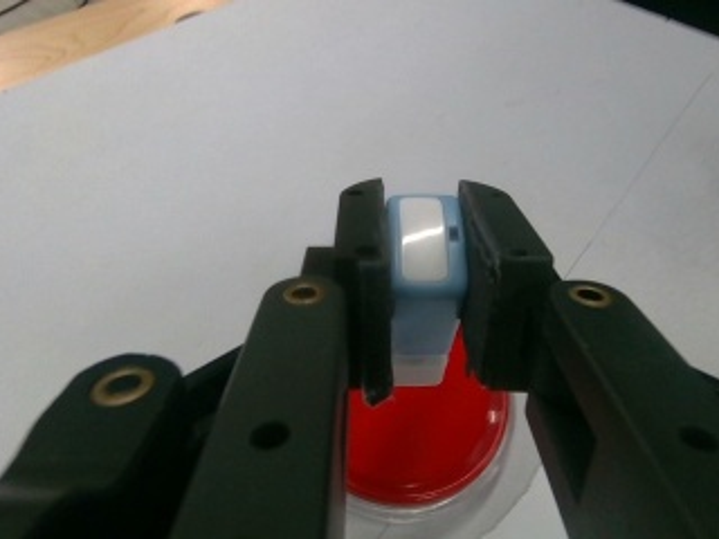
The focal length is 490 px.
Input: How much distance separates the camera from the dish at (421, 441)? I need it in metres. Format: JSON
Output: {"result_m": 0.156}
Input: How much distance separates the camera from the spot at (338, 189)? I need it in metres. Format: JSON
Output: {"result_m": 0.240}
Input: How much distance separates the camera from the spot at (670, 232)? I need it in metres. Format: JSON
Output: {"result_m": 0.235}
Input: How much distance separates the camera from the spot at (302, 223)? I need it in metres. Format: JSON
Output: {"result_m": 0.226}
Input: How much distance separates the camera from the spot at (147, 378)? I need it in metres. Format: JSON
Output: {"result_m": 0.063}
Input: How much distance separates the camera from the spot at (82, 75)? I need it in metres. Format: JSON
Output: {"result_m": 0.281}
